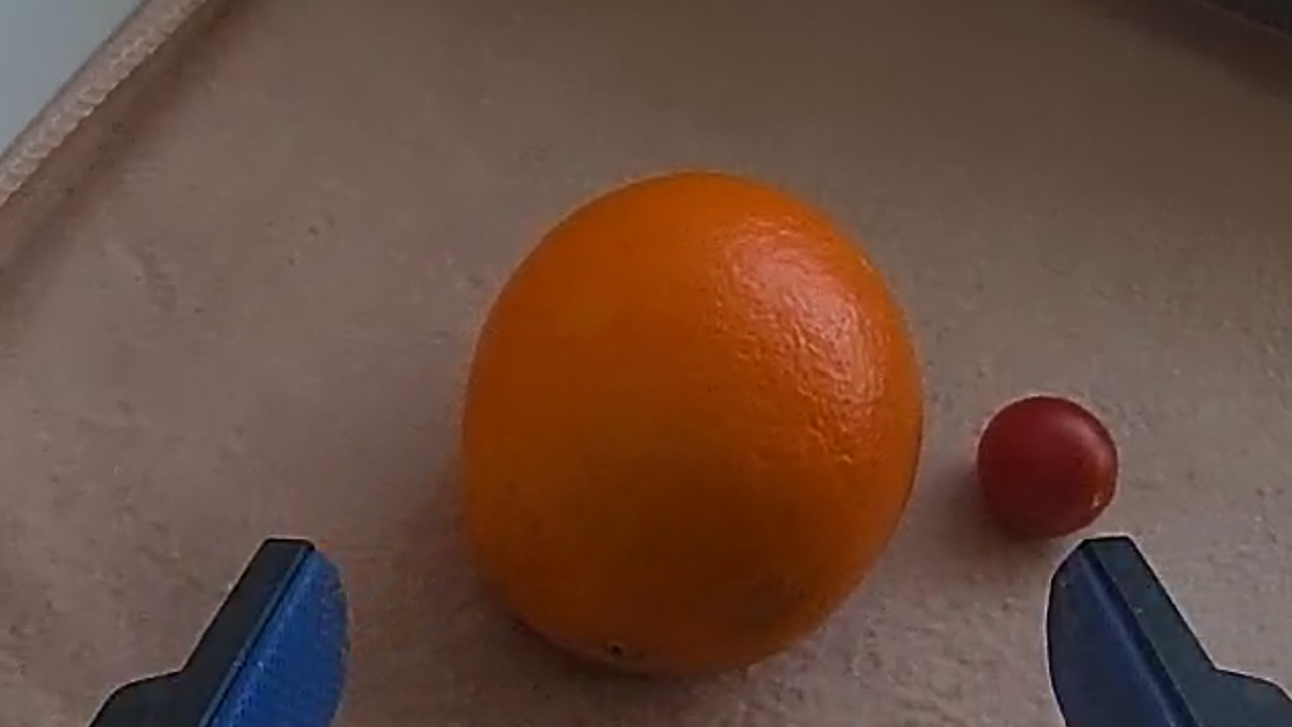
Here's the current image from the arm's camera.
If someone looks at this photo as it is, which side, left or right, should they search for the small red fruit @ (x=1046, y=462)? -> right
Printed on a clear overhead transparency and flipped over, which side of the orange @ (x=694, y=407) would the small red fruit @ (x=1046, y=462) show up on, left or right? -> left
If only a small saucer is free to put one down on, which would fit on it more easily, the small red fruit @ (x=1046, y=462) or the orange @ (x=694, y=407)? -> the small red fruit
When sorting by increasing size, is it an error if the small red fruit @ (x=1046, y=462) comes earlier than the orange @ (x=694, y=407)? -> no
